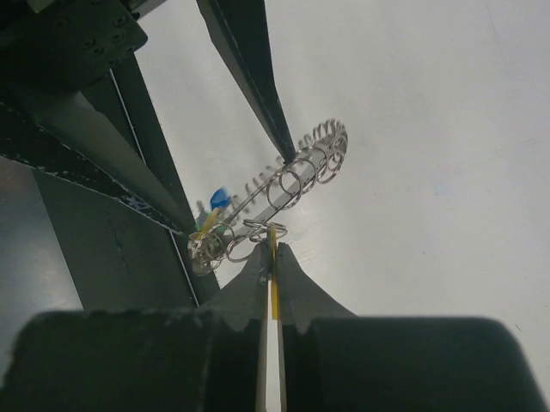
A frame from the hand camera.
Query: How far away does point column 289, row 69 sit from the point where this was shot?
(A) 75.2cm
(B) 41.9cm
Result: B
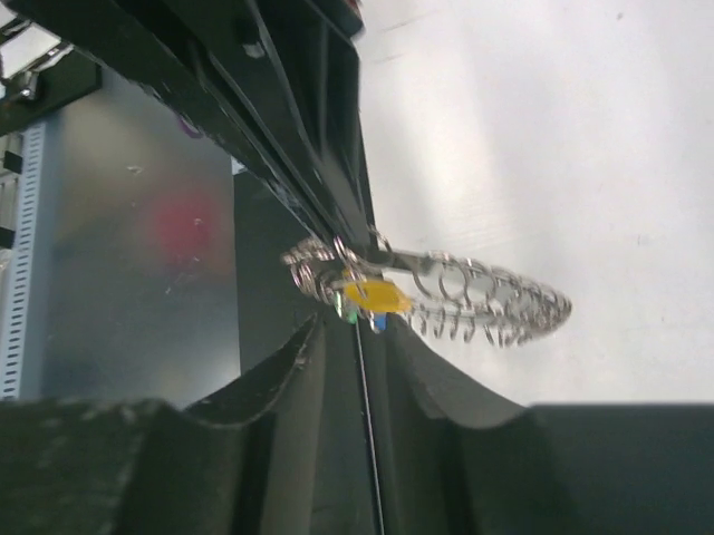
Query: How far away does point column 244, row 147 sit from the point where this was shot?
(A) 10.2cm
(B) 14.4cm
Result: B
